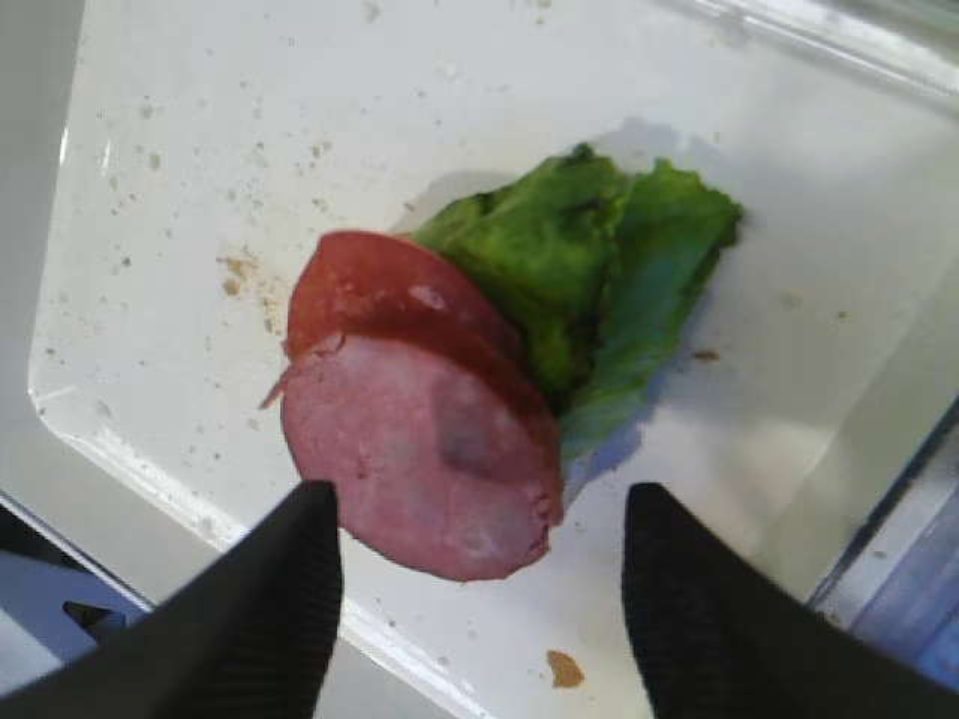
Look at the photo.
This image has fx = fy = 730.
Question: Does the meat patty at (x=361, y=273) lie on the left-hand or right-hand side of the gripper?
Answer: Left for the meat patty at (x=361, y=273).

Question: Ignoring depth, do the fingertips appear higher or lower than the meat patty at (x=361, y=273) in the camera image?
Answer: In the camera image, the fingertips appear lower than the meat patty at (x=361, y=273).

